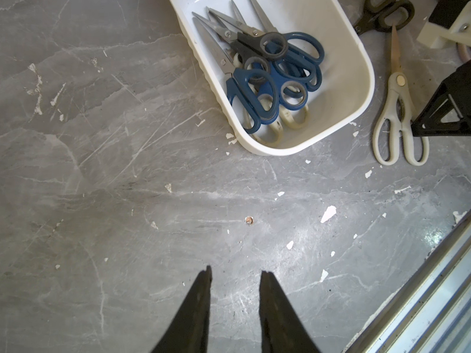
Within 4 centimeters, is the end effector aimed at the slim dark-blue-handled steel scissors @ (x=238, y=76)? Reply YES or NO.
NO
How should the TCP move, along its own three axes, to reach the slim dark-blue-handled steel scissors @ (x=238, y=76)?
Measured from the fingertips in the end effector's frame, the slim dark-blue-handled steel scissors @ (x=238, y=76) lie 0.7 centimeters to the right, 7.7 centimeters up and 18.8 centimeters forward.
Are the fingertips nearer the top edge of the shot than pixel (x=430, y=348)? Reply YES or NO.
YES.
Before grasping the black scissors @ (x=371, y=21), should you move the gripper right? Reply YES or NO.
YES
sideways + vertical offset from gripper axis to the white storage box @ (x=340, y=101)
Roughly 12.9 centimeters to the right and 5.2 centimeters up.
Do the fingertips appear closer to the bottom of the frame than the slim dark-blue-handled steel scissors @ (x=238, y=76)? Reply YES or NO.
YES.
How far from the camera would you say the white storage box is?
About 23.6 centimeters.
